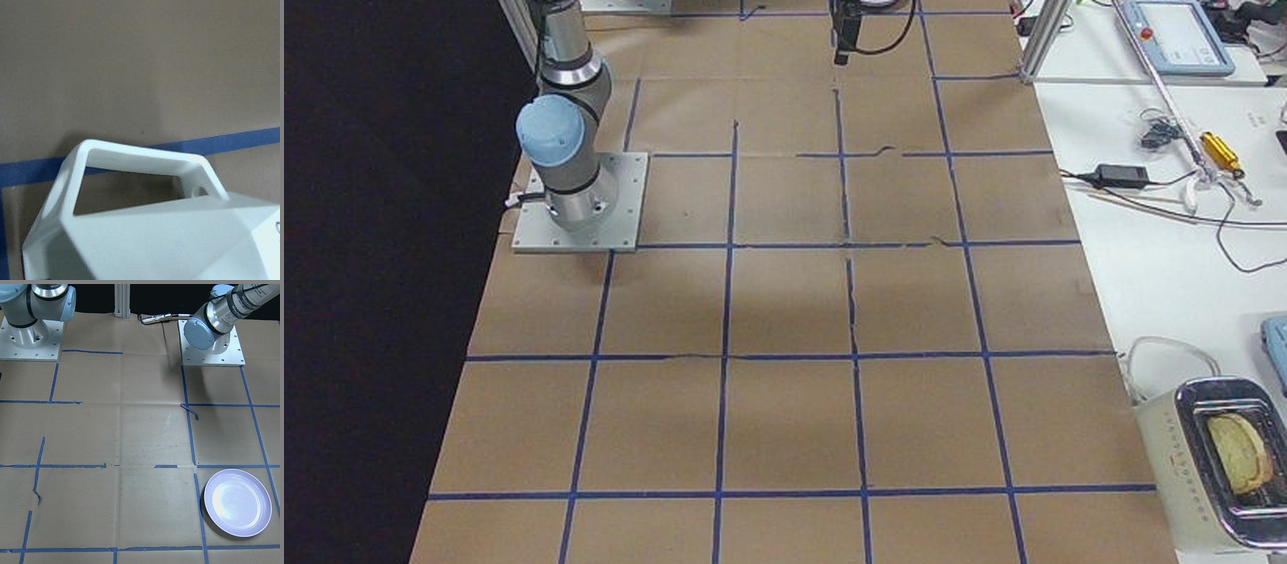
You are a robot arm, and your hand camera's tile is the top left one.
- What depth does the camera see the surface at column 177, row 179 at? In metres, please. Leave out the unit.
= 0.219
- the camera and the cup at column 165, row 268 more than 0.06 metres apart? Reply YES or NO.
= YES.
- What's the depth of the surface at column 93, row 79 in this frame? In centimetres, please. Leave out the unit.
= 19.3
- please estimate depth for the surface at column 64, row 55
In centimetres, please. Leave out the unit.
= 18.6
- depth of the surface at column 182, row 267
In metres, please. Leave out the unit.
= 0.142
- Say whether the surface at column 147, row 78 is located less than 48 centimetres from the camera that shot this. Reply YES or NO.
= YES.
